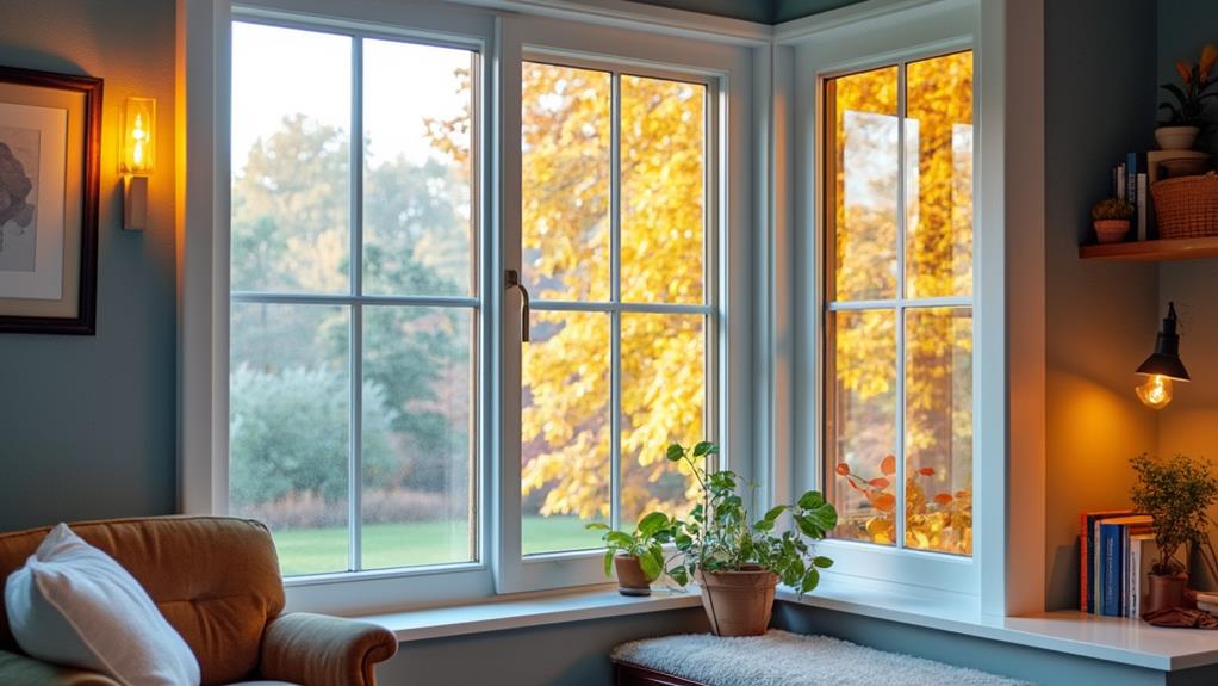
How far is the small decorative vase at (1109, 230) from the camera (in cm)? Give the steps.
Edges: (1093, 229), (1130, 227)
Physical span ≈ 9.9 cm
Span in pixels = sqrt((1130 - 1093)^2 + (229 - 227)^2) = 37 px
Focal length ≈ 1360 px
Distance = focal length * physical span / span in pixels = 1360 * 9.9 / 37 = 363.9 cm
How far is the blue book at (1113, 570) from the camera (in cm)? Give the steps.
Edges: (1111, 524), (1111, 616)
Physical span ≈ 23.9 cm
Span in pixels = 616 - 524 = 92 px
Distance = focal length * physical span / span in pixels = 1360 * 23.9 / 92 = 353.3 cm
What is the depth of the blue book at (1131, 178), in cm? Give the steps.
Edges: (1133, 151), (1131, 204)
Physical span ≈ 14.0 cm
Span in pixels = sqrt((1133 - 1131)^2 + (204 - 151)^2) = 53 px
Distance = focal length * physical span / span in pixels = 1360 * 14.0 / 53 = 359.2 cm
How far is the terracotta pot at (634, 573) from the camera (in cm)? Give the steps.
Edges: (631, 555), (631, 596)
Physical span ≈ 11.9 cm
Span in pixels = 596 - 555 = 41 px
Distance = focal length * physical span / span in pixels = 1360 * 11.9 / 41 = 394.7 cm
